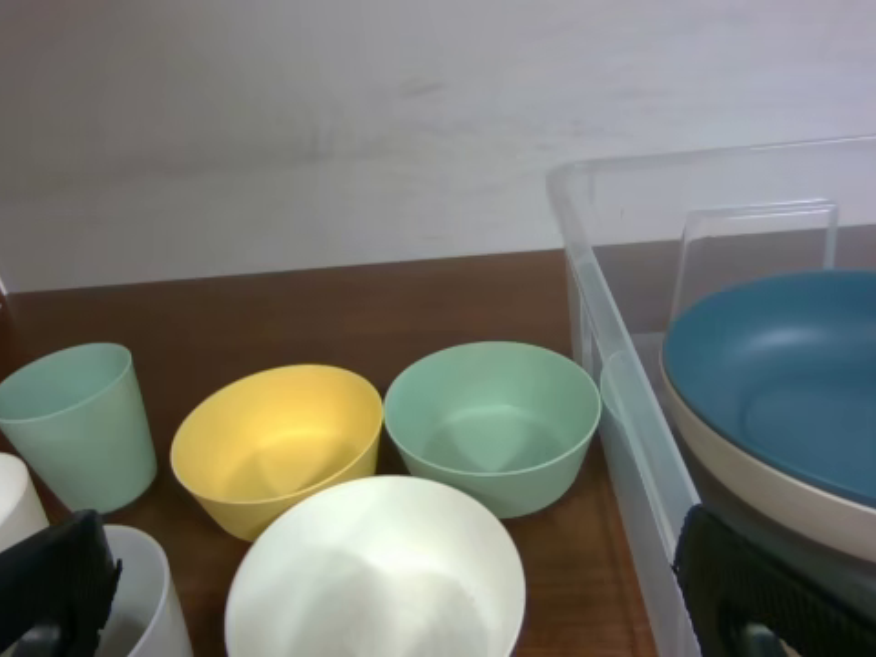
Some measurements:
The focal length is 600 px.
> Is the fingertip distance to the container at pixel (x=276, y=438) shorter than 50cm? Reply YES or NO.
YES
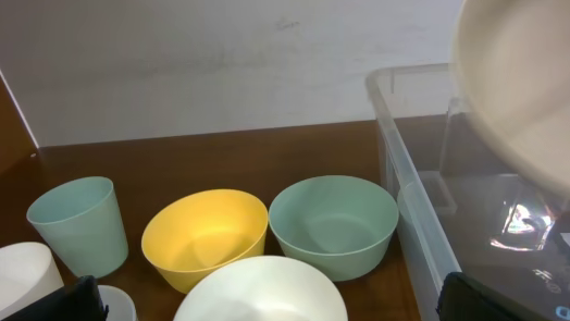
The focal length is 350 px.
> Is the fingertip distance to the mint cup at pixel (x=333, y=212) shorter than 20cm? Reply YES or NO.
NO
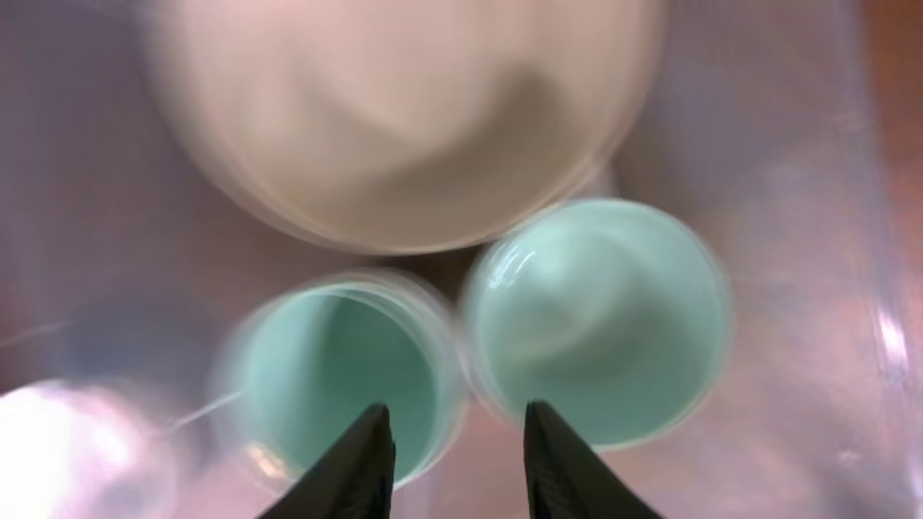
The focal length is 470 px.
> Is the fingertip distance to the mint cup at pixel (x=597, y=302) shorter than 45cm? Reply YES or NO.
YES
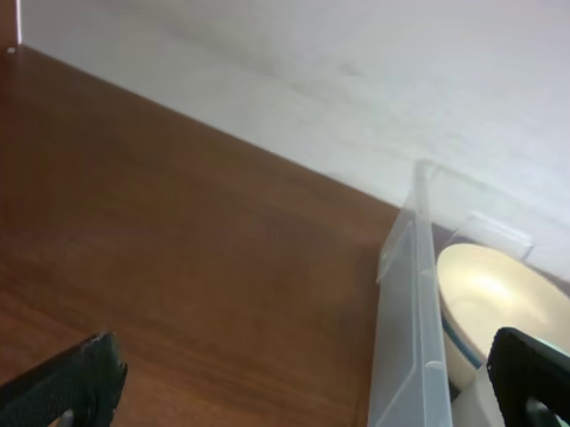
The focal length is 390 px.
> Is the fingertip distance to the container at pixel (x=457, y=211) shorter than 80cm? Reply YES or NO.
YES
